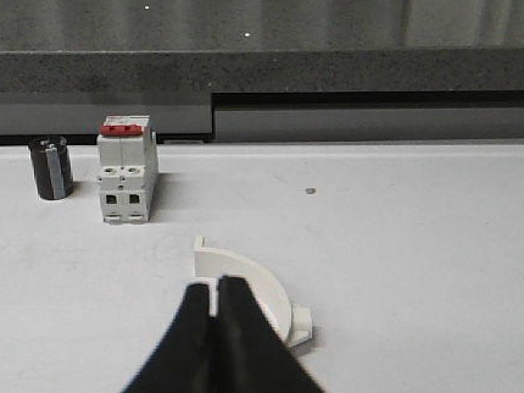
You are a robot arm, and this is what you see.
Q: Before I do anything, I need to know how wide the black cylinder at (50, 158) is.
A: 2.8 cm.
